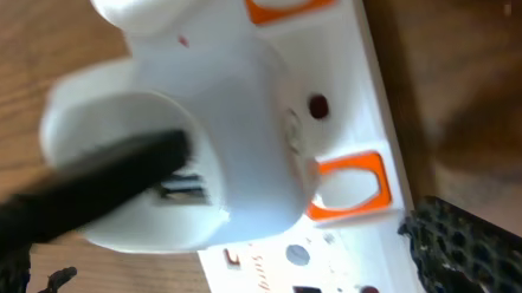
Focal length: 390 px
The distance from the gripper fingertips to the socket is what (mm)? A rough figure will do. Estimated at 61 millimeters.
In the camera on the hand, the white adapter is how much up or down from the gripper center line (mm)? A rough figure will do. Roughly 31 millimeters up.
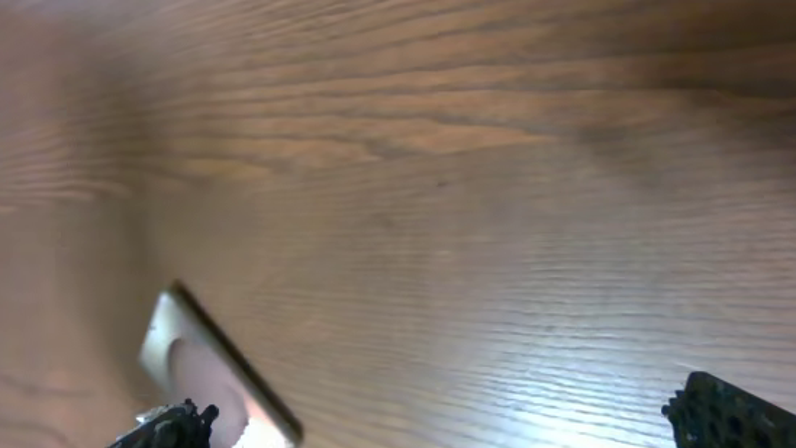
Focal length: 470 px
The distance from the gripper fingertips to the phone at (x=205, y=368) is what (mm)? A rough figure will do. Estimated at 296 millimeters.
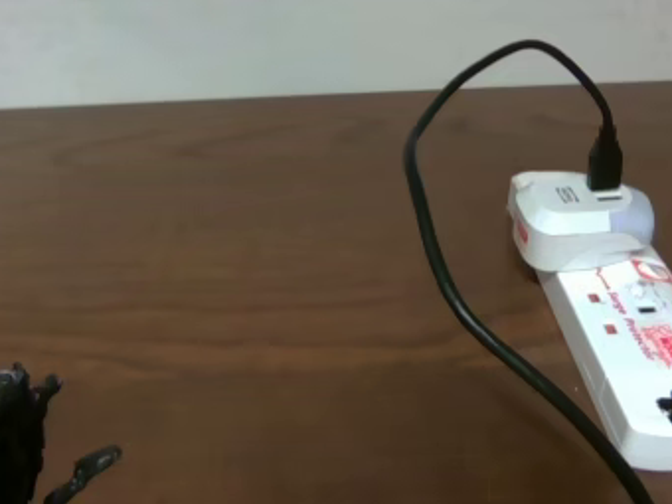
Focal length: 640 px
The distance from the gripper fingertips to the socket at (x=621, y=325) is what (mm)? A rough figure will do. Estimated at 247 millimeters.
